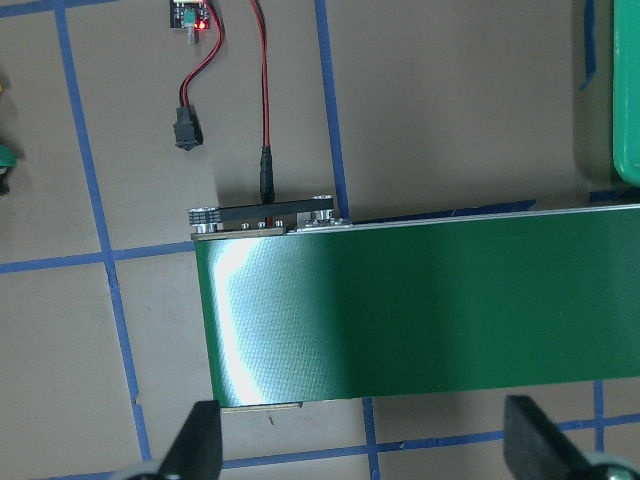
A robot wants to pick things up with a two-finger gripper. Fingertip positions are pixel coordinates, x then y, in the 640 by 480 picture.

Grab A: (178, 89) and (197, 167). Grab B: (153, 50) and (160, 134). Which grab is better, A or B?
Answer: A

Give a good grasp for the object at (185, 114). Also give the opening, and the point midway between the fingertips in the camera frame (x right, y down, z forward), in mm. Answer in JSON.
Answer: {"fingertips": [[166, 132], [209, 124]], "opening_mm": 42, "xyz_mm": [-127, -107, 438]}

